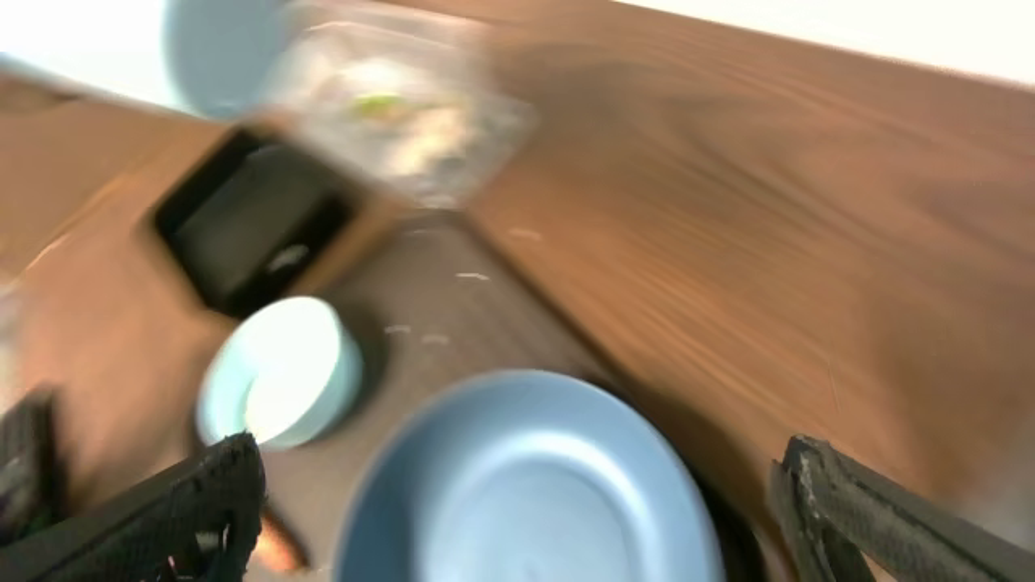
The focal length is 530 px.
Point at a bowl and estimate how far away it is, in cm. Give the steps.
Pixel: (285, 371)
Edges: (273, 447), (286, 299)
Span in pixels = √((286 - 273)² + (447 - 299)²) = 149 px
Physical span ≈ 11.7 cm
Distance = focal length · physical span / span in pixels = 530 · 11.7 / 149 = 41.6 cm
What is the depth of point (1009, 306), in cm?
26.9
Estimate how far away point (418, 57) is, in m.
0.52
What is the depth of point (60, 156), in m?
0.81
